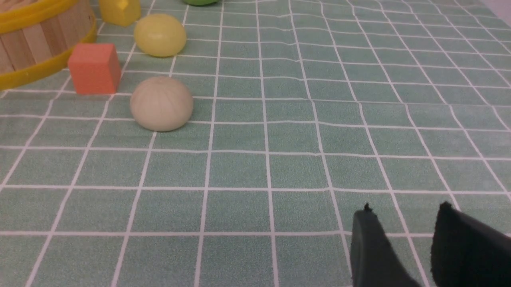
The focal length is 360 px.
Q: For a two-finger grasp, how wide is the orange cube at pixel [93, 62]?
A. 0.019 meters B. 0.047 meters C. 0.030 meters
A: B.
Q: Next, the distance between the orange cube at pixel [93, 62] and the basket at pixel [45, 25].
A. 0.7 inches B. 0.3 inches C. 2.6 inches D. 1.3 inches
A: C.
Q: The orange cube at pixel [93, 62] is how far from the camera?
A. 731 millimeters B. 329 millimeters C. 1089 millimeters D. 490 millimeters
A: B.
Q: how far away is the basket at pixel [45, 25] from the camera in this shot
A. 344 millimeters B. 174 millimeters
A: A.
